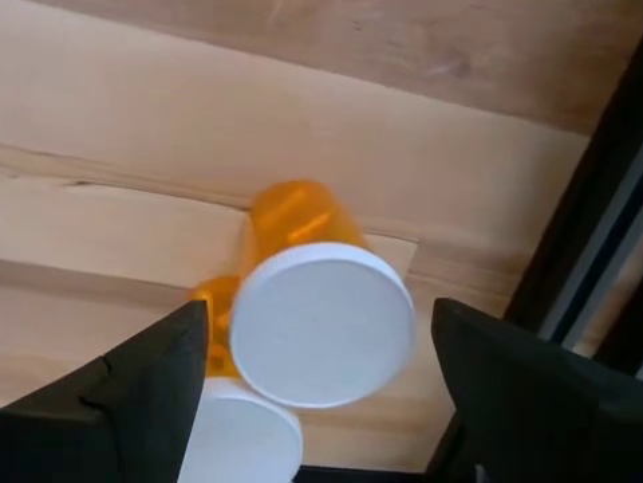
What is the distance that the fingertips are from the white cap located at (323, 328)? 0.5 centimeters in a straight line.
